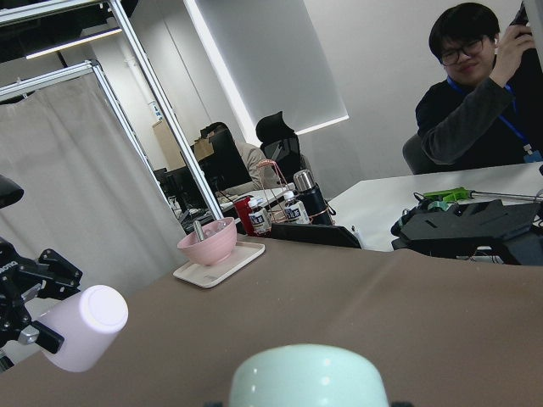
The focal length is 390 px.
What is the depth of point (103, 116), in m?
1.84
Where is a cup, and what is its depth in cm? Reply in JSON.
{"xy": [304, 375], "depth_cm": 13.1}
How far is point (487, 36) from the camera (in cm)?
123.6
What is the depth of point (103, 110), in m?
1.84
